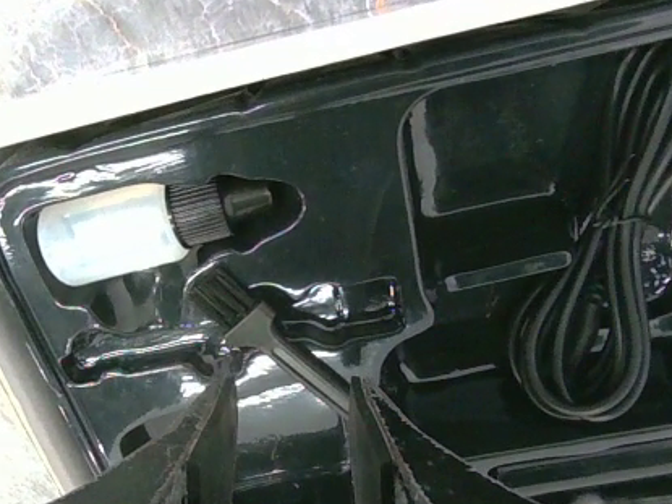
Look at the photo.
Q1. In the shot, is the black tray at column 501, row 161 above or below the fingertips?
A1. Above.

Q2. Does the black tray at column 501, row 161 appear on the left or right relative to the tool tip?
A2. Right.

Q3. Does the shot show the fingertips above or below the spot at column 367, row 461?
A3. Above.

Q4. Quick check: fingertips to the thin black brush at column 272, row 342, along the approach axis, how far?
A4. Roughly 1.2 cm.

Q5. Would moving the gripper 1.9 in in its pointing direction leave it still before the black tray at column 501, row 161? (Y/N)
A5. Y.

